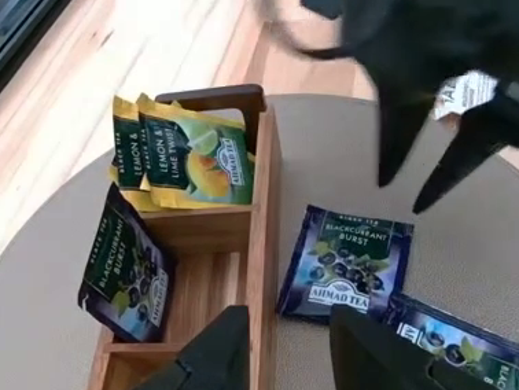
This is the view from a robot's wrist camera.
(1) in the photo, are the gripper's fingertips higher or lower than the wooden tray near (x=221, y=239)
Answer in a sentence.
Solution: In the photo, the gripper's fingertips appear lower than the wooden tray near (x=221, y=239).
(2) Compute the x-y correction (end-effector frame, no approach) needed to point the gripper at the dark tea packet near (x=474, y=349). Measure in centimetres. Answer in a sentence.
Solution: Aiming the tool tip at the dark tea packet near (x=474, y=349) without moving forward requires 10.2 cm right and 6.8 cm down.
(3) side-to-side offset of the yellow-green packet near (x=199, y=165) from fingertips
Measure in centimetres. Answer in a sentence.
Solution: To be in line with the yellow-green packet near (x=199, y=165), the fingertips should slide 4.0 cm left.
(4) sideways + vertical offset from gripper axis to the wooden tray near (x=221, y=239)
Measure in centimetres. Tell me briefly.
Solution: Go 2.8 cm left and 2.9 cm down.
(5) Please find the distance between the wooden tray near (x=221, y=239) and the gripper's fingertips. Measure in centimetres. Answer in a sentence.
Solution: The wooden tray is located 15.8 cm from the end effector's fingertips.
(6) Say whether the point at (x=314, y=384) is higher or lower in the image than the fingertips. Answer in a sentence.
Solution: In the image, the point at (x=314, y=384) appears lower than the fingertips.
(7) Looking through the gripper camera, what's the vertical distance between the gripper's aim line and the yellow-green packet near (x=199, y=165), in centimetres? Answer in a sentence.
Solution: In the gripper's own frame, the yellow-green packet near (x=199, y=165)'s up/down displacement from the approach line is 1.4 cm up.
